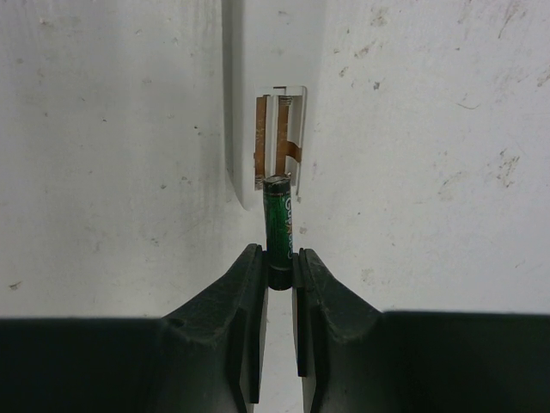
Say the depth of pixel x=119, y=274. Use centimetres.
20.6 centimetres.
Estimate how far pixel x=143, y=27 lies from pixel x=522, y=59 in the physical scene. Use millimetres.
213 millimetres.
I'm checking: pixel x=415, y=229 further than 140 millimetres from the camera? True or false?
True.
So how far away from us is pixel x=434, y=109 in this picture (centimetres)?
21.6 centimetres.
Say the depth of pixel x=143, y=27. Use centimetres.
14.9 centimetres.
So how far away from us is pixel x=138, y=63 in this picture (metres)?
0.156 metres.
